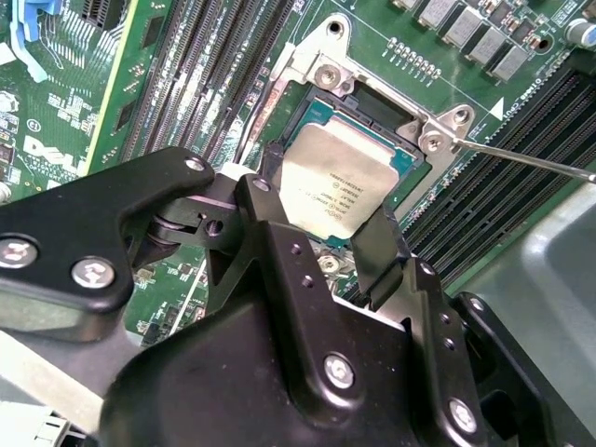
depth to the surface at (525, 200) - 154 millimeters
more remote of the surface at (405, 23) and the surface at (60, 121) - the surface at (60, 121)
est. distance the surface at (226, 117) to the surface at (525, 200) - 127 millimeters
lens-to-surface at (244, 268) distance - 91 millimeters
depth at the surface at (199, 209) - 102 millimeters
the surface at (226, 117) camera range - 136 millimeters
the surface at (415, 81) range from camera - 129 millimeters
